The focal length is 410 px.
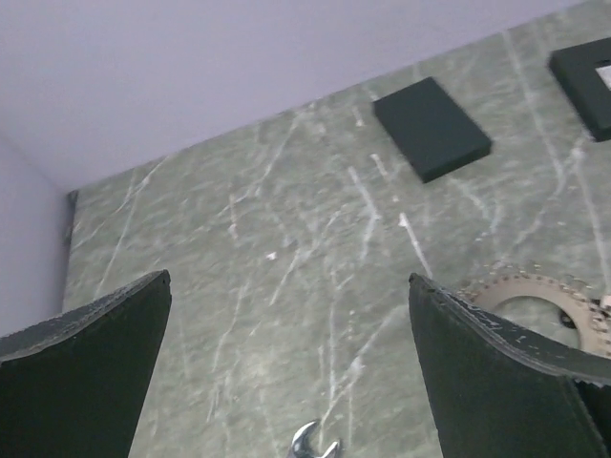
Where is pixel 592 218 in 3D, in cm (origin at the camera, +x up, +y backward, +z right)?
(1.1, -46.6, 32.7)

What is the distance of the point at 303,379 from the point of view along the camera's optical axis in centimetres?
45.4

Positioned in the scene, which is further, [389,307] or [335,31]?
[335,31]

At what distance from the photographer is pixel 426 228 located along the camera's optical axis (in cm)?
51.4

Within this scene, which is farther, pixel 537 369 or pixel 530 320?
pixel 530 320

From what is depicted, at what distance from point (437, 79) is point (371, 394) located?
0.483m

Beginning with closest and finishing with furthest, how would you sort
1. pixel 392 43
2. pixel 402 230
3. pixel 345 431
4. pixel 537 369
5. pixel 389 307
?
1. pixel 537 369
2. pixel 345 431
3. pixel 389 307
4. pixel 402 230
5. pixel 392 43

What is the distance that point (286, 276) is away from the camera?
52.9cm

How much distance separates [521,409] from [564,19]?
0.773 meters

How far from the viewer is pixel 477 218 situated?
19.78 inches

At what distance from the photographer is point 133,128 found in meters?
0.679

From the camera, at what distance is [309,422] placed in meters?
0.429

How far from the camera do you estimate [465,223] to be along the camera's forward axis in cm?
50.4

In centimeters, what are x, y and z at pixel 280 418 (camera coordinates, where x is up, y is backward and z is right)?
(-20.3, -43.9, -2.7)

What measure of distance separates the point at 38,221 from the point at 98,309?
2.206 ft

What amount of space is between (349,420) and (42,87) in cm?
61.4

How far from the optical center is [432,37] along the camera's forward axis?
658mm
